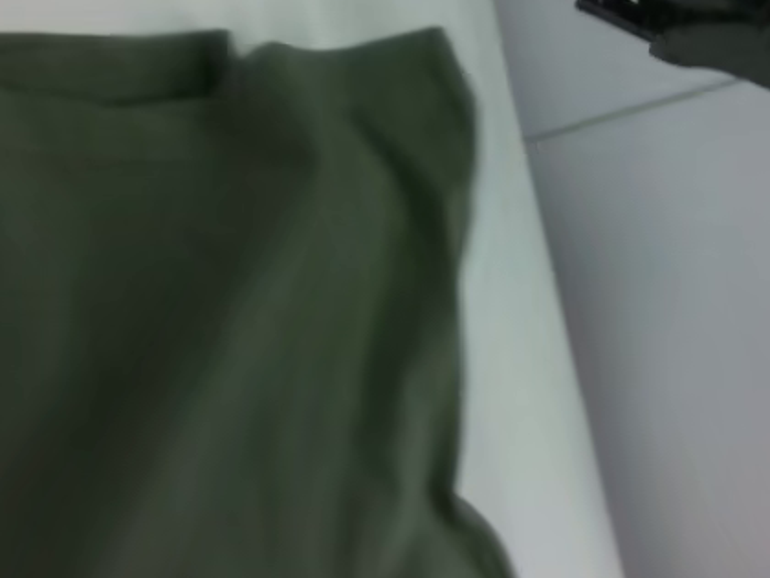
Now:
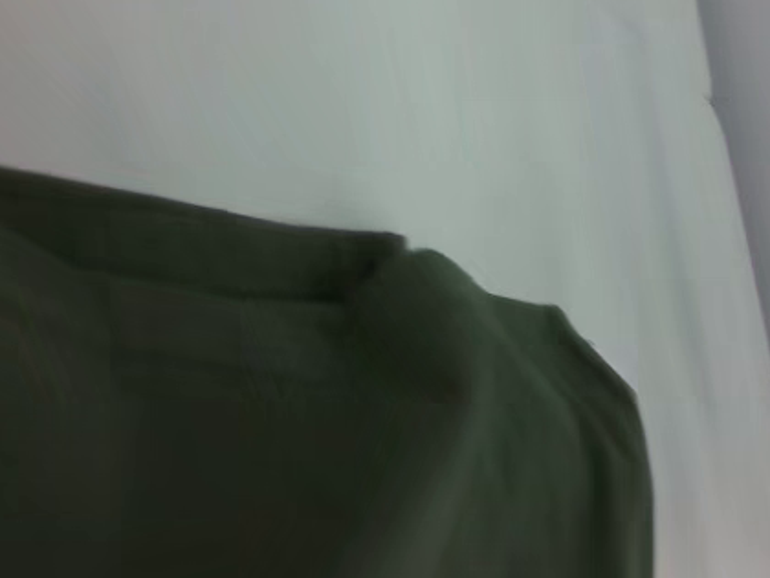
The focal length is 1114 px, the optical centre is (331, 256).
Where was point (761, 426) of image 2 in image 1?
[503, 171]
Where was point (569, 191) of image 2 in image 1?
out of view
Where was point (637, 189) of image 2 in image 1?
out of view
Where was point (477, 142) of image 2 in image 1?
out of view
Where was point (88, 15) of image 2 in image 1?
out of view
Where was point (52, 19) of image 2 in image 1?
out of view
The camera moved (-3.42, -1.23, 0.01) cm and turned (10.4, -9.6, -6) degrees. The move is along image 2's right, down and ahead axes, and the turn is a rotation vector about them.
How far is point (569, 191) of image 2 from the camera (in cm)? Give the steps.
Same point in image 1: out of view, so can't triangulate
Depth ≈ 49.0 cm
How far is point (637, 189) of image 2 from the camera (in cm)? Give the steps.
Same point in image 1: out of view, so can't triangulate
Depth ≈ 57.7 cm
